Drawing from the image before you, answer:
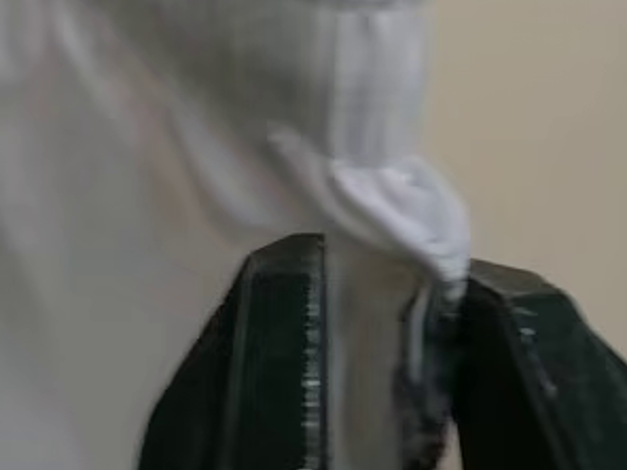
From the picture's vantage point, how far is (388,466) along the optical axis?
90mm

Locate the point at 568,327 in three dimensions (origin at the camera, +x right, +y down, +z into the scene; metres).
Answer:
(0.023, 0.008, 0.074)

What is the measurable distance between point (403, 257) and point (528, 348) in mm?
17

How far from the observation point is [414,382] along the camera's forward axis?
0.279 feet

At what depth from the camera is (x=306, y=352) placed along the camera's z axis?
0.07m

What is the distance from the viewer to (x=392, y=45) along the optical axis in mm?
80

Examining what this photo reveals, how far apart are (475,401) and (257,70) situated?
0.127 feet

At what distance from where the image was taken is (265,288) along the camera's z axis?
7.5 cm

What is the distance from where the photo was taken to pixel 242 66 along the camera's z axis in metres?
0.09

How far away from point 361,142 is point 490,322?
0.87 inches

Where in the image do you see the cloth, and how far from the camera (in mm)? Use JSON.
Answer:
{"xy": [388, 210], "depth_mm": 83}

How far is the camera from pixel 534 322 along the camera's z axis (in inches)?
2.92

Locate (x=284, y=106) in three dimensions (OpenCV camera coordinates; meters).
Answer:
(-0.003, -0.013, 0.085)

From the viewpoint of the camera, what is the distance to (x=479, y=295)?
0.260 ft

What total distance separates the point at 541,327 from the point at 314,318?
20 millimetres
